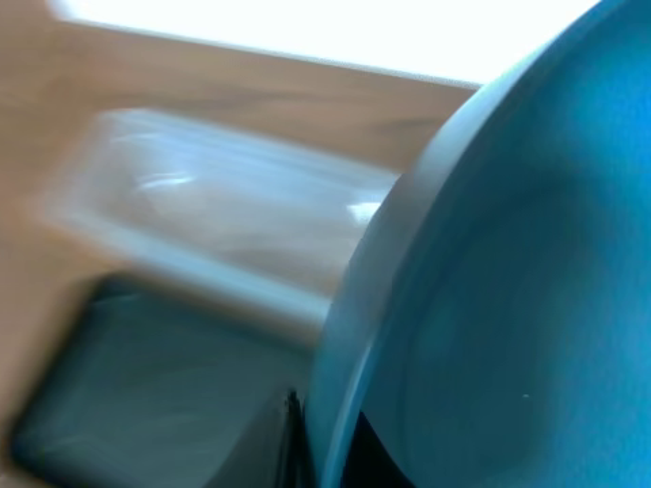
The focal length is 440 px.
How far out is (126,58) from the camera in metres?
0.599

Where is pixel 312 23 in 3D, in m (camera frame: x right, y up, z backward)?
(-0.017, 0.271, -0.540)

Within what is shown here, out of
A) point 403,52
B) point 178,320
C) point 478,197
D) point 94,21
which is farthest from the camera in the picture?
point 94,21

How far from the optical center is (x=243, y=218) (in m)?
0.480

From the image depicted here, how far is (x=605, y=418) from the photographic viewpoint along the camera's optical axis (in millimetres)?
147

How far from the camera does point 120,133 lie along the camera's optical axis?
534 mm

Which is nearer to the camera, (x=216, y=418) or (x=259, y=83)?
(x=216, y=418)

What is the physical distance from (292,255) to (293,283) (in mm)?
32

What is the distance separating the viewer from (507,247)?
127mm

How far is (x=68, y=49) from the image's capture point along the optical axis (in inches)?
24.05

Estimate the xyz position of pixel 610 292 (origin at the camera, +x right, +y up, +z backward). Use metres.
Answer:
(0.089, -0.015, -0.140)

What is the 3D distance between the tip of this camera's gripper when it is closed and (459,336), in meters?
0.053

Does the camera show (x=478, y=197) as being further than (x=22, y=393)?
No

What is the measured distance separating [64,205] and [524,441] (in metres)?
0.513

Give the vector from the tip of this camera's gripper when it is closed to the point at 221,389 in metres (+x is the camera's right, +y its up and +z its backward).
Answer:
(-0.091, -0.100, -0.304)

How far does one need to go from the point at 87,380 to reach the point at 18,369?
7.2 cm

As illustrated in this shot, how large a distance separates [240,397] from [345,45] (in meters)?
0.433

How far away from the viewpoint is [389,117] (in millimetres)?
546

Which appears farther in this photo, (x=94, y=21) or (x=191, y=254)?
(x=94, y=21)

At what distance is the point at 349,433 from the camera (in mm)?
65

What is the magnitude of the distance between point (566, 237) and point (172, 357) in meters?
0.370

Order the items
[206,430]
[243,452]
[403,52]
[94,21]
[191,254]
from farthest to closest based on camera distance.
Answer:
[94,21] → [403,52] → [191,254] → [206,430] → [243,452]

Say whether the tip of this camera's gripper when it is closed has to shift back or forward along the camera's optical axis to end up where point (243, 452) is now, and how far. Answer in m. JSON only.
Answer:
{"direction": "back", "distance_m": 0.033}

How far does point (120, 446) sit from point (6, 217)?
0.297 metres

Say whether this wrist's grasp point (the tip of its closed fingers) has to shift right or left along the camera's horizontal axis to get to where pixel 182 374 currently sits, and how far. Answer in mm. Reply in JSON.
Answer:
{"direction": "left", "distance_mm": 129}

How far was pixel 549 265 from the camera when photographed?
0.434 feet

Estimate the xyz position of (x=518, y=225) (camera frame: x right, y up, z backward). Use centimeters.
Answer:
(5.5, 0.5, -12.7)
